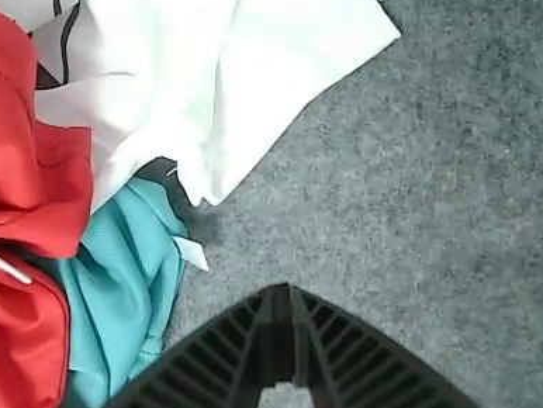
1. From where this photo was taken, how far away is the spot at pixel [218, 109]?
About 212 mm
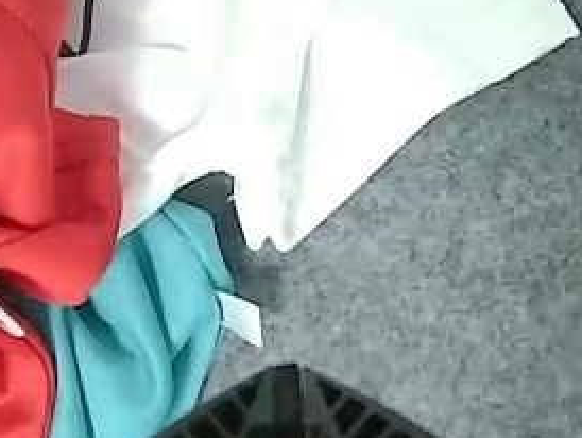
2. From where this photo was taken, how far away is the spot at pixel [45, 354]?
About 207 mm
